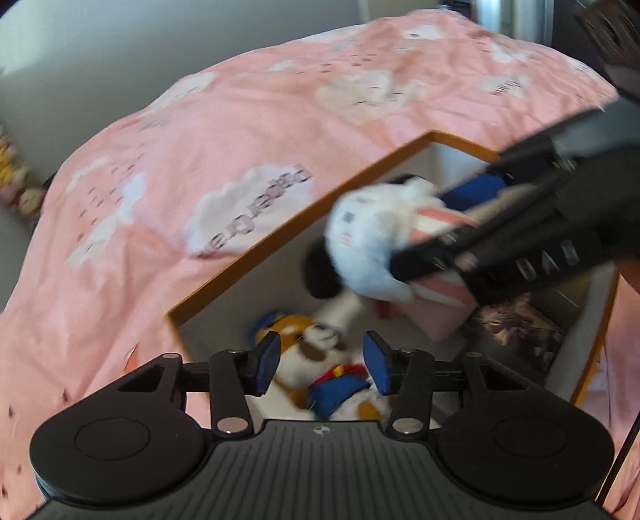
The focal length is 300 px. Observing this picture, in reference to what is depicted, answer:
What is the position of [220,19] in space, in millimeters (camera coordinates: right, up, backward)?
(-561, 1359, -1165)

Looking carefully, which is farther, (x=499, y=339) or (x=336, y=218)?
(x=499, y=339)

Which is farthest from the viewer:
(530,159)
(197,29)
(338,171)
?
(197,29)

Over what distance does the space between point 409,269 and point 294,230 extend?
0.10 metres

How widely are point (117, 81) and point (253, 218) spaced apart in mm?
1600

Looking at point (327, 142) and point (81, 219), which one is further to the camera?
point (81, 219)

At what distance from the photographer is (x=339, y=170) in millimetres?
337

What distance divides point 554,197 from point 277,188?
29.2cm

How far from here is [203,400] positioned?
0.722 feet

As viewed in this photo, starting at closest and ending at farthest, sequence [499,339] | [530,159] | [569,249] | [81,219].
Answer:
[569,249] → [530,159] → [499,339] → [81,219]

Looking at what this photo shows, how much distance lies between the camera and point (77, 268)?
33.5cm

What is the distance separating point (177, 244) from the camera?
330 millimetres

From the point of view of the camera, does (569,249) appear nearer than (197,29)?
Yes

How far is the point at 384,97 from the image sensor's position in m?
0.46

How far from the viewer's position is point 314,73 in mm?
464

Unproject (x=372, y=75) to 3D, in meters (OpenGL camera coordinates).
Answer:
(0.095, 0.359, -0.478)

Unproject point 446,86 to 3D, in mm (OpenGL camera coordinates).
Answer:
(235, 338, -456)

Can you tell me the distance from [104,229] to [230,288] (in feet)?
1.19

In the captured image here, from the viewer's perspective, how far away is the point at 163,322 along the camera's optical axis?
27.3 cm

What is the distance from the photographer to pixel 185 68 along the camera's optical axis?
50.44 inches

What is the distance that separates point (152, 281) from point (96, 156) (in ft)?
1.99

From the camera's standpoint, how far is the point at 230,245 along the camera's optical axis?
327 mm

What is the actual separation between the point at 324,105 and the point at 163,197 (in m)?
0.28
